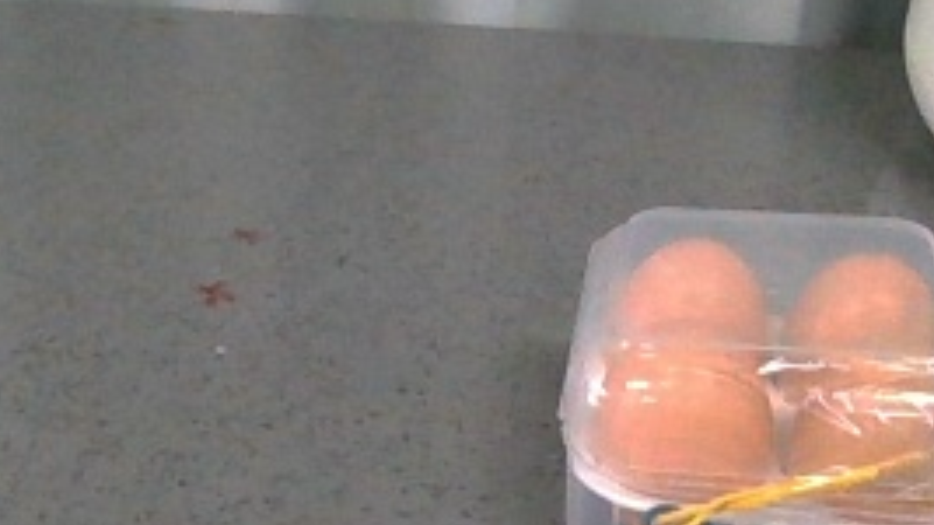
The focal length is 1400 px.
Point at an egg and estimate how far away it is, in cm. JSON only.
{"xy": [690, 288], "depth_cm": 35.4}
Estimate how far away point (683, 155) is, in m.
0.596
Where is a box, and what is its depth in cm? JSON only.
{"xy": [785, 393], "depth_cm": 31.1}
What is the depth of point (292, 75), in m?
0.670
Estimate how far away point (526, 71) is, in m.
0.688
